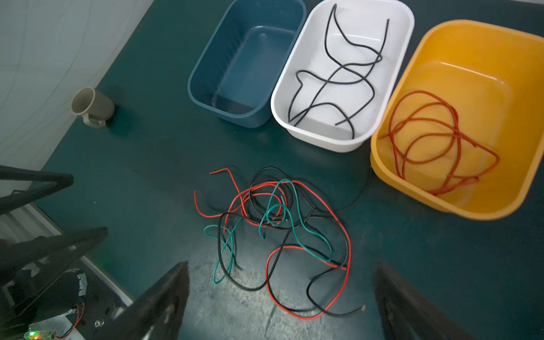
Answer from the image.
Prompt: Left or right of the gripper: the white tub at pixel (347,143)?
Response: right

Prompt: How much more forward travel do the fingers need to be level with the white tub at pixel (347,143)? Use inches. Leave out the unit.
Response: 7.0

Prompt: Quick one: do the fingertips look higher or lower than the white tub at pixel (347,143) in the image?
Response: lower

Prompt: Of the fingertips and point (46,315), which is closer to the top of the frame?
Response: the fingertips

